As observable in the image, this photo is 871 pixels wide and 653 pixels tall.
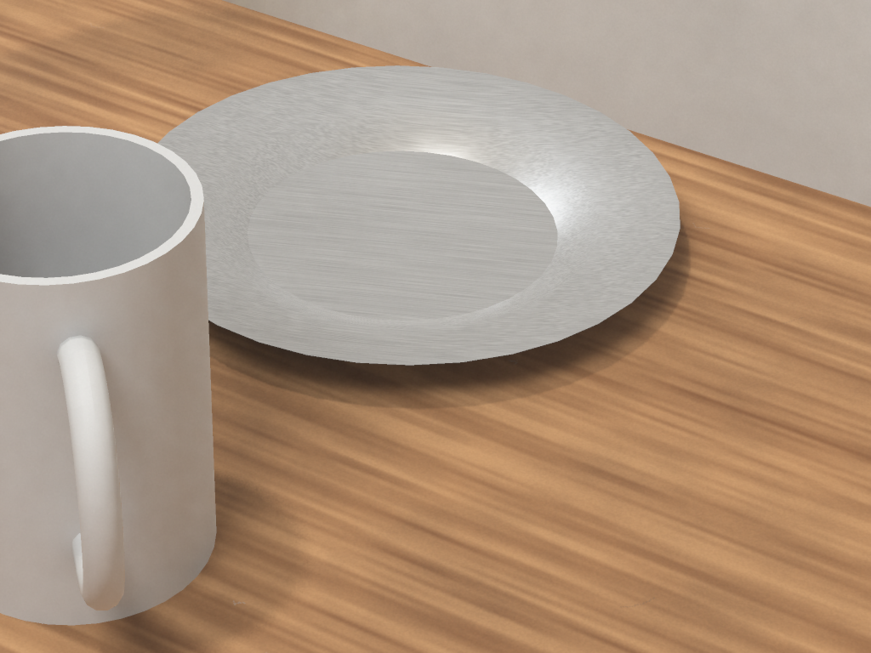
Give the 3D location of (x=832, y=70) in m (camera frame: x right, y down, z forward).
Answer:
(0.140, -0.090, 0.934)

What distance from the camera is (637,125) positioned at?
3.255 feet

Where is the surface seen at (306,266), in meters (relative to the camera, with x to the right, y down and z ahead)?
(-0.038, -0.018, 0.790)

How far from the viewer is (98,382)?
599mm

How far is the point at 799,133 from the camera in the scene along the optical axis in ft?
3.133

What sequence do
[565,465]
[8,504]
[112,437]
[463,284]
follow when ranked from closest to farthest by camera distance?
1. [112,437]
2. [8,504]
3. [565,465]
4. [463,284]

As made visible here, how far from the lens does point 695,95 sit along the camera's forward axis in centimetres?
97.1

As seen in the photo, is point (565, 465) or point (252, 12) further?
point (252, 12)

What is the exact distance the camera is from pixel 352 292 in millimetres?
779

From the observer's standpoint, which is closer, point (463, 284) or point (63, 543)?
point (63, 543)

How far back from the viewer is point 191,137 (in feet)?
2.727

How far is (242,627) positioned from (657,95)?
1.241ft

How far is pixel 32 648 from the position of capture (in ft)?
2.153

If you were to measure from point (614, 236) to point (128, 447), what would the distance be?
0.687 feet

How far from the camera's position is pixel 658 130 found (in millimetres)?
988

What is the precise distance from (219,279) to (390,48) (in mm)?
287

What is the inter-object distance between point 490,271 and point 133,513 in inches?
7.01
